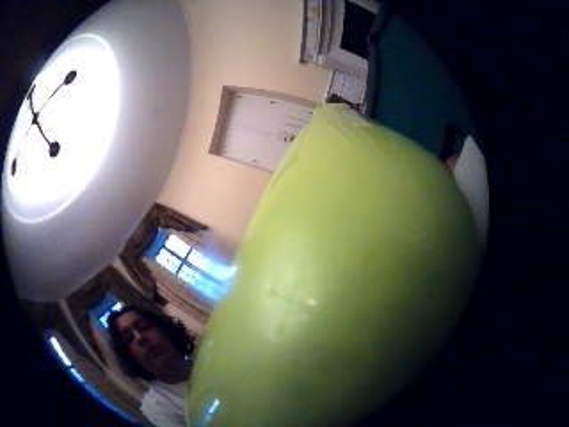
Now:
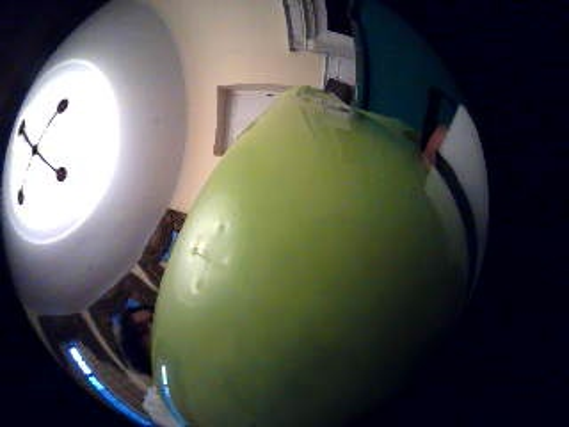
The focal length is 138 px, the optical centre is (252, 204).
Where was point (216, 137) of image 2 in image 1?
[212, 135]
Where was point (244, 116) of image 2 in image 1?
[244, 118]
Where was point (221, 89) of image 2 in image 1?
[226, 89]
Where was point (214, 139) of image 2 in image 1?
[210, 137]
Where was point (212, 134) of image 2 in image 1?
[210, 132]
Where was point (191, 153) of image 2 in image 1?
[185, 149]
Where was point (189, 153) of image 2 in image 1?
[184, 149]
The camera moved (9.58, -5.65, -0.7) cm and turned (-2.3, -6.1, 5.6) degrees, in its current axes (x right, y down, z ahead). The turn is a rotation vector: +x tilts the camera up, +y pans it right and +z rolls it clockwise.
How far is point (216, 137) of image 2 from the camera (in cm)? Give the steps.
Match in image 1: (212, 135)
Lens distortion: too large to triangulate
Estimated depth ≈ 262.9 cm
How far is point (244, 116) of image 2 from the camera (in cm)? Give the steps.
Match in image 1: (244, 118)
Lens distortion: too large to triangulate
Estimated depth ≈ 247.0 cm
